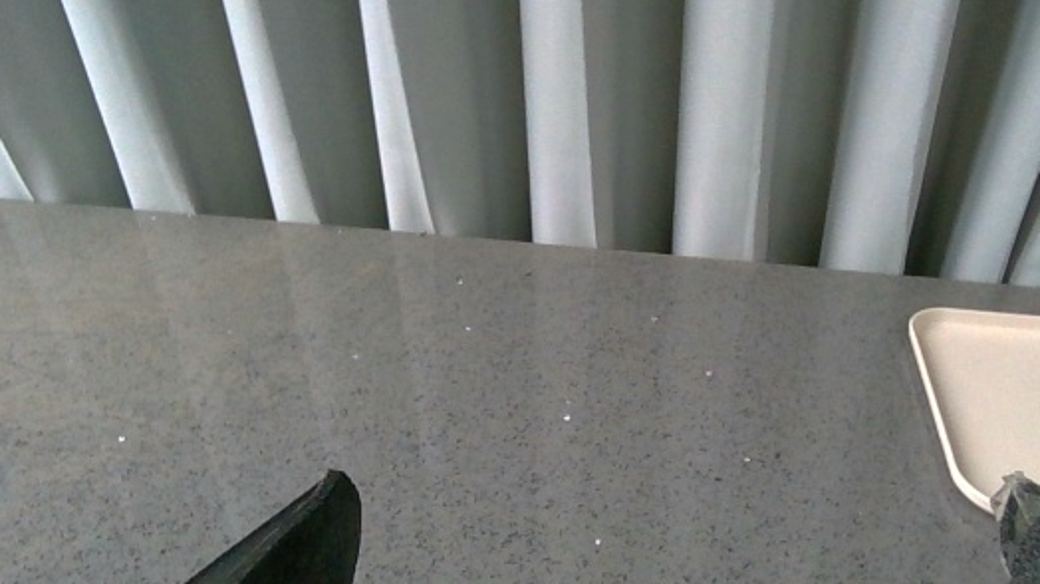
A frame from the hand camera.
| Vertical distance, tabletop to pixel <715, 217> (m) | 0.043 |
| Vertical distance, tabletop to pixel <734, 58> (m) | 0.180 |
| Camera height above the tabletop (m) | 0.310 |
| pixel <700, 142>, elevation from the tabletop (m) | 0.110 |
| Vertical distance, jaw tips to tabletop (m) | 0.239 |
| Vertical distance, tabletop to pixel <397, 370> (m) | 0.000 |
